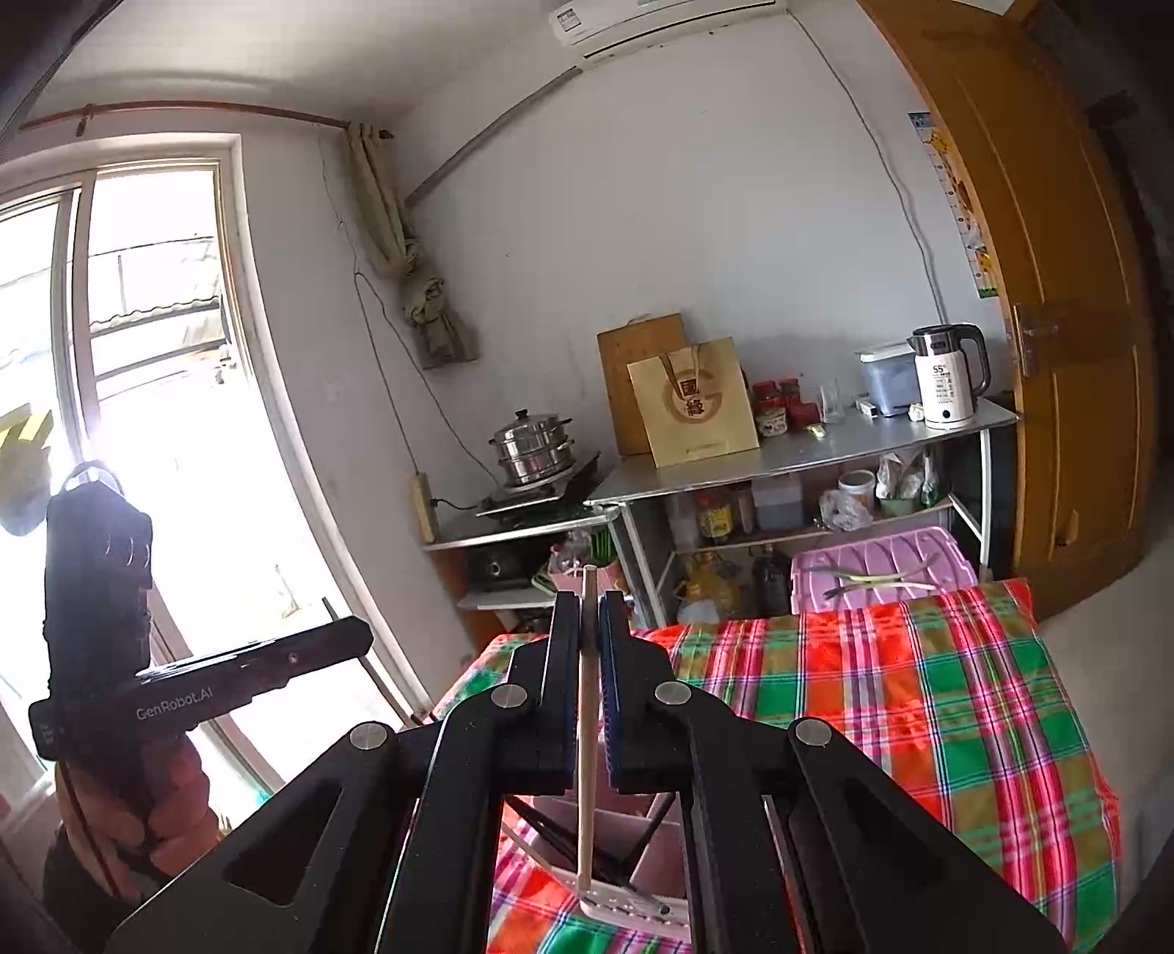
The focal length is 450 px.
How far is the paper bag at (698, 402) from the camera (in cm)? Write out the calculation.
Real span ≈ 30.6 cm
Opposite edges: (643, 418), (746, 390)
Span in pixels = sqrt((746 - 643)^2 + (418 - 390)^2) = 107 px
Depth = focal length * real span / span in pixels = 450 * 30.6 / 107 = 128.7 cm
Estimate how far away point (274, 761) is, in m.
0.961
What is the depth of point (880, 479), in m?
1.202
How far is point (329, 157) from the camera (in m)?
1.189
